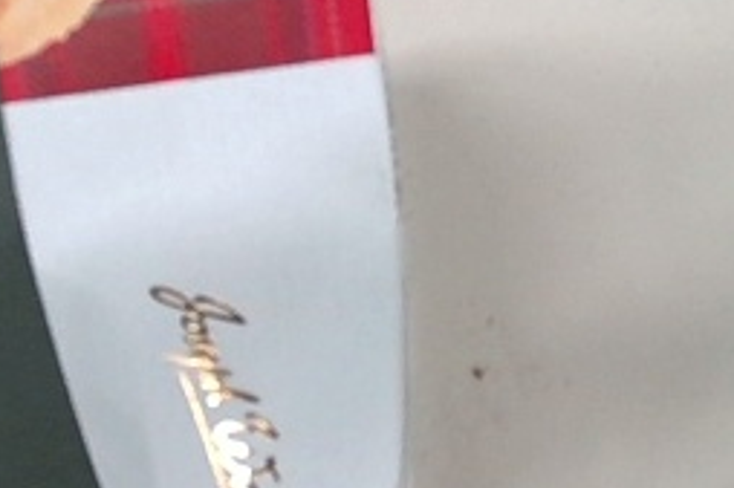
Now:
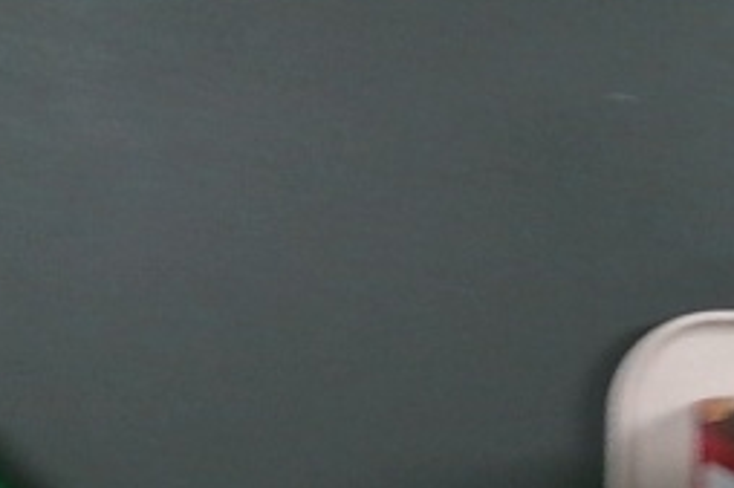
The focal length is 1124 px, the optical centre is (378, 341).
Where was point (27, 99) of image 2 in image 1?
out of view
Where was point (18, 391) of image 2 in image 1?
out of view
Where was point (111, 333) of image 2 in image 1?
out of view
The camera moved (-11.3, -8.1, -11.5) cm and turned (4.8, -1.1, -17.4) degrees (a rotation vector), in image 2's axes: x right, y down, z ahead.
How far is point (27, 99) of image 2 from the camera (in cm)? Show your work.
In image 1: out of view, so can't triangulate
Estimated depth ≈ 36.6 cm
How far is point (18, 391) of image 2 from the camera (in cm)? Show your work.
In image 1: out of view, so can't triangulate
Estimated depth ≈ 37.3 cm
